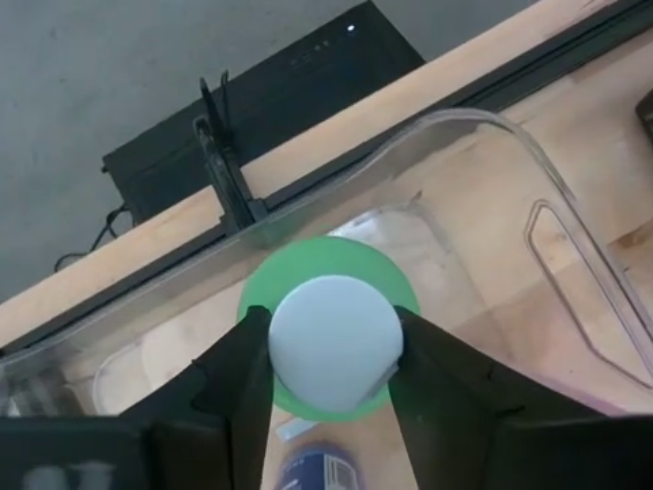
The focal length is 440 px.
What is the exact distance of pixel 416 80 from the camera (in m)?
0.259

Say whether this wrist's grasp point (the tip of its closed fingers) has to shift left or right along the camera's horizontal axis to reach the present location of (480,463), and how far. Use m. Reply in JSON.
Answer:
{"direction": "right", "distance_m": 0.020}

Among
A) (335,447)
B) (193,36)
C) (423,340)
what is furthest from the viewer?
(193,36)

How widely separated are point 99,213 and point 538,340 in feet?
3.452

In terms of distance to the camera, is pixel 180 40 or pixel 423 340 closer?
pixel 423 340

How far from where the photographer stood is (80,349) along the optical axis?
0.238 m

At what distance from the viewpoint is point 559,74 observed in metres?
0.249

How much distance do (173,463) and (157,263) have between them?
0.217 meters

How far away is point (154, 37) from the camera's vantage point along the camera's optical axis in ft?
3.537

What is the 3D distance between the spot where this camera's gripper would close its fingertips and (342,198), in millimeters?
139

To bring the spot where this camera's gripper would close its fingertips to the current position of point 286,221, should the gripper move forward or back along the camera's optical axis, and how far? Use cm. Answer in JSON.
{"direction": "forward", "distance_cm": 11.8}

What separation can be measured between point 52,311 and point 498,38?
302mm

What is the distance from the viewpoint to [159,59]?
1.073m

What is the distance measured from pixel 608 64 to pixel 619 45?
0.034ft

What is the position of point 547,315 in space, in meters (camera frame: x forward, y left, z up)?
(0.253, -0.122, -0.039)

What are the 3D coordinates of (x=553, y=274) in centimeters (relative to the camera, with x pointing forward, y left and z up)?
(25.5, -12.6, -1.6)

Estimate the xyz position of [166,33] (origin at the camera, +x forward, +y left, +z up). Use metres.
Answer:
(1.079, 0.402, 0.532)

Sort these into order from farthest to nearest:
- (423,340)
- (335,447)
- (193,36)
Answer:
(193,36) > (335,447) > (423,340)

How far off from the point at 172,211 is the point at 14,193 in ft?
3.539

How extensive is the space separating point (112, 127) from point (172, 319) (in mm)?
985

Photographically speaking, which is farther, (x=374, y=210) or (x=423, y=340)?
(x=374, y=210)

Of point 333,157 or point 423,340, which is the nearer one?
point 423,340

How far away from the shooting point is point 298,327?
3.47 inches

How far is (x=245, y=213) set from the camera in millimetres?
228

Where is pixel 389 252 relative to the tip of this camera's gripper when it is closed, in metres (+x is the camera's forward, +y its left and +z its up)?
(0.144, -0.034, 0.016)

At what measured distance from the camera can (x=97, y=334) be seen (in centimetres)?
23.5

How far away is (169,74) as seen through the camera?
1069mm
